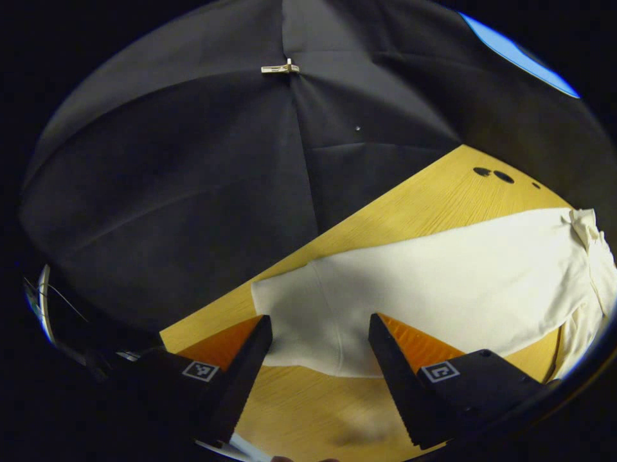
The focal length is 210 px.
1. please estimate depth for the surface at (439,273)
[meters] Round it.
I'd say 0.16 meters.
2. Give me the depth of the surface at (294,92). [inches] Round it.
Roughly 16 inches.
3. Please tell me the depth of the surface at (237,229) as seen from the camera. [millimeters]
The depth is 504 millimeters.
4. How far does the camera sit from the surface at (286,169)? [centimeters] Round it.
About 50 centimeters from the camera.
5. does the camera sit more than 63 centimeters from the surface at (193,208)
no
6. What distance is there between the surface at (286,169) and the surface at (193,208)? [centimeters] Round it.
Estimated: 25 centimeters.
